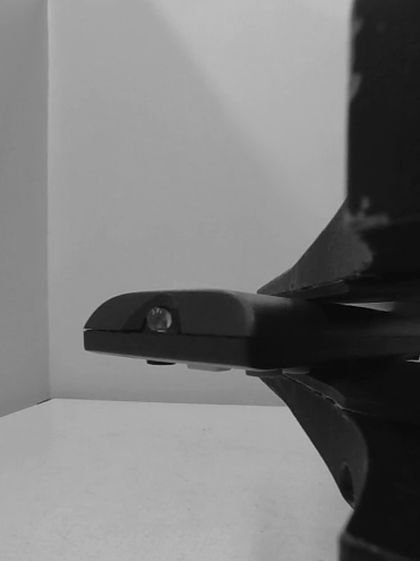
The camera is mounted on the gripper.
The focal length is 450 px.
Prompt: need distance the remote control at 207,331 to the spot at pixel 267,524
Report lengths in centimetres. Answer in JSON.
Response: {"result_cm": 35.4}

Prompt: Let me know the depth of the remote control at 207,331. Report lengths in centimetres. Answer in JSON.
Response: {"result_cm": 8.2}

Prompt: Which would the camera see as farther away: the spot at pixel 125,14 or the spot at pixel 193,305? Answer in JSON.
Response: {"result": "spot at pixel 125,14"}

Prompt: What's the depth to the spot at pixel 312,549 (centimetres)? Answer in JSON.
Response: {"result_cm": 33.0}

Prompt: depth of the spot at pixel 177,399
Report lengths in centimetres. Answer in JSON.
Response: {"result_cm": 91.8}

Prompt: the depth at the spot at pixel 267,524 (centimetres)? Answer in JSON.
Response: {"result_cm": 36.9}

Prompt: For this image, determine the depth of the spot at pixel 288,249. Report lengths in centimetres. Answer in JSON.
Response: {"result_cm": 89.1}

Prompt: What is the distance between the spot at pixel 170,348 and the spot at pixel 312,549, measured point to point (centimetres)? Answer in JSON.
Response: {"result_cm": 32.4}

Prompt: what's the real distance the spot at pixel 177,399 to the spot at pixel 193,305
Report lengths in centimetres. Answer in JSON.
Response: {"result_cm": 87.0}

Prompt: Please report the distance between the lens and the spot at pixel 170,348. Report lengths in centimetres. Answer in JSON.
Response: {"result_cm": 8.7}

